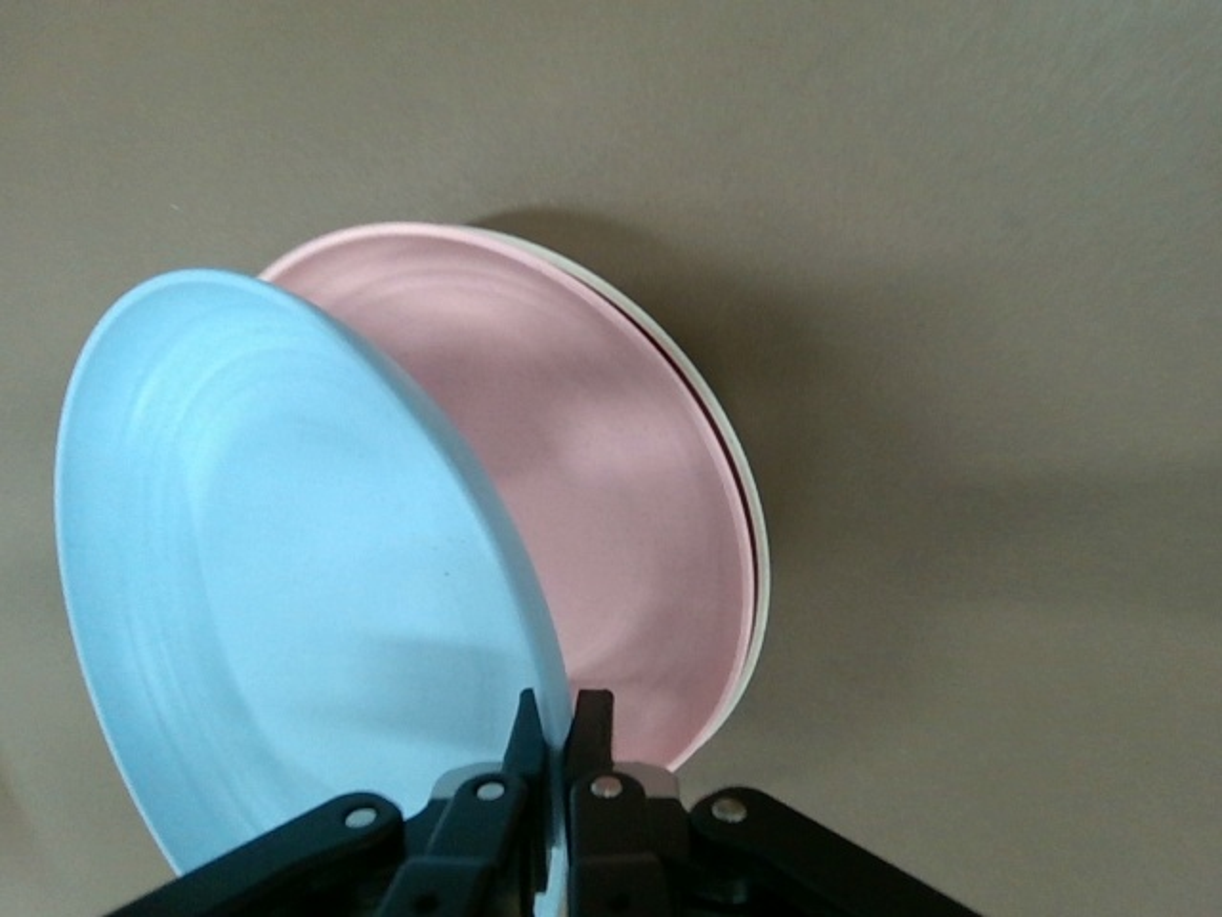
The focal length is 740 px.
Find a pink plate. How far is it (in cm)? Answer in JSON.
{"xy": [608, 449], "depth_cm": 22.3}
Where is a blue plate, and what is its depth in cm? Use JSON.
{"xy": [308, 612], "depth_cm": 21.7}
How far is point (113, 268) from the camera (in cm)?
29.7
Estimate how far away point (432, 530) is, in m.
0.187
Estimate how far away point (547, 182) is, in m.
0.220
